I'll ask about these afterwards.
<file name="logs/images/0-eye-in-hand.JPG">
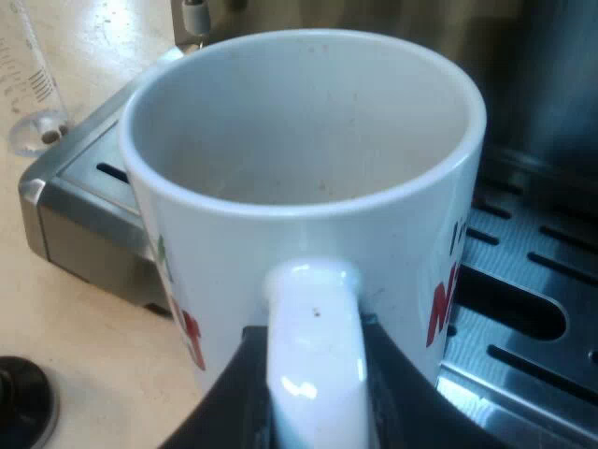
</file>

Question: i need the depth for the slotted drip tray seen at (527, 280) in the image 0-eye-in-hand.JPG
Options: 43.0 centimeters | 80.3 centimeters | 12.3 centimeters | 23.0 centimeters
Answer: 23.0 centimeters

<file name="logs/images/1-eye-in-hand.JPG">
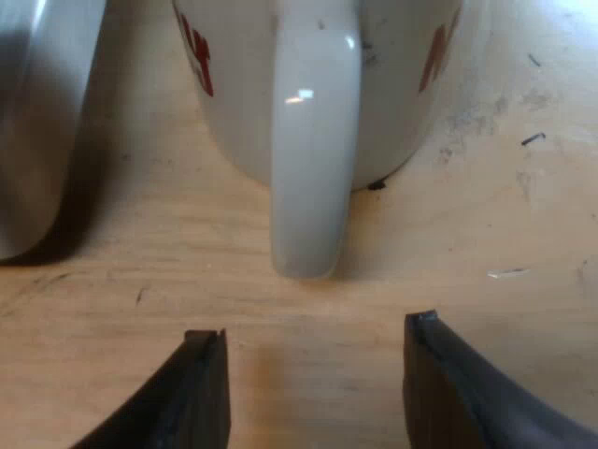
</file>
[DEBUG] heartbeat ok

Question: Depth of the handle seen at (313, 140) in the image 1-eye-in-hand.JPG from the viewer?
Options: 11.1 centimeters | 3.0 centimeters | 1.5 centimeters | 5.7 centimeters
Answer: 11.1 centimeters

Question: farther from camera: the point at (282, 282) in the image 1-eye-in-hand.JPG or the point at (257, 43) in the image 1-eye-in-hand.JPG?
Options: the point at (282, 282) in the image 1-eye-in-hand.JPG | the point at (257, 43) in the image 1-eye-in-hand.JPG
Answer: the point at (282, 282) in the image 1-eye-in-hand.JPG

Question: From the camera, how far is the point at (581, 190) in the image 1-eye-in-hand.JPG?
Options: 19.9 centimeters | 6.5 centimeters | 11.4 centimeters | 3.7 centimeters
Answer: 19.9 centimeters

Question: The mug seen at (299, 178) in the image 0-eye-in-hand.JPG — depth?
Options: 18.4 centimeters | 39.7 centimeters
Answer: 18.4 centimeters

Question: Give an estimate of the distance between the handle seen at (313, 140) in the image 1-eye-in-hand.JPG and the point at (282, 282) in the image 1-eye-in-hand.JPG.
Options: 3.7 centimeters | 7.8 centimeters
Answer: 7.8 centimeters

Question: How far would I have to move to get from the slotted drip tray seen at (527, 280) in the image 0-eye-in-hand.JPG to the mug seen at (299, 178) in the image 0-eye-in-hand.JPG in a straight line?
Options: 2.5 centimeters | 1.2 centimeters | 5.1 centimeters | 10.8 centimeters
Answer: 10.8 centimeters

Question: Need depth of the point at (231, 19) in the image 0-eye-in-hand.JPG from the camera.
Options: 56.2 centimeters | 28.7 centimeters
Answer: 28.7 centimeters

